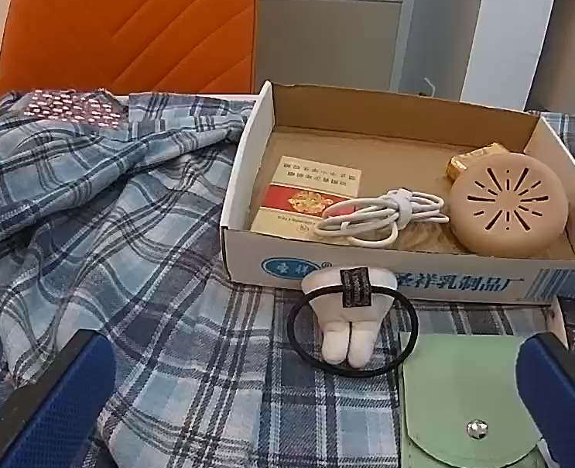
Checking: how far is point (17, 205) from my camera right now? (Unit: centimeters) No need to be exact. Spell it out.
twenty-five centimetres

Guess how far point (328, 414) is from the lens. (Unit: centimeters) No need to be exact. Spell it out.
twenty centimetres

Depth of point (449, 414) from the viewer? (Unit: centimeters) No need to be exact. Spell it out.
twenty centimetres

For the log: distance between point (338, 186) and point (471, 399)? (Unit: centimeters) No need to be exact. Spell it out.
fifteen centimetres

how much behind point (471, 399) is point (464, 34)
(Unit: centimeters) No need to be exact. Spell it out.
ninety-six centimetres

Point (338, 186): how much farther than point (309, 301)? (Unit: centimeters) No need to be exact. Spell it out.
six centimetres

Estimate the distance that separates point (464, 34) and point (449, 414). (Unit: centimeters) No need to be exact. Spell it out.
one hundred twenty-three centimetres

